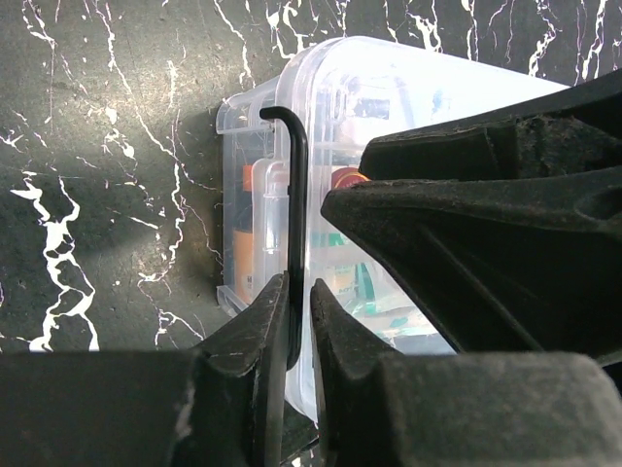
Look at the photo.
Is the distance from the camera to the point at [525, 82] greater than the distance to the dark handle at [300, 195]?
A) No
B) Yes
B
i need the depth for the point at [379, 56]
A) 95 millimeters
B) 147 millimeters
B
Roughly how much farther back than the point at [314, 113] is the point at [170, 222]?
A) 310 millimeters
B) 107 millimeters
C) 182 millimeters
B
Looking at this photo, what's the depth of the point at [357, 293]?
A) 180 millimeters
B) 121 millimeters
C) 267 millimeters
A
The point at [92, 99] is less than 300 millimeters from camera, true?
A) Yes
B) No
A
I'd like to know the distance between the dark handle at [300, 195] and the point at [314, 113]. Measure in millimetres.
30 millimeters.
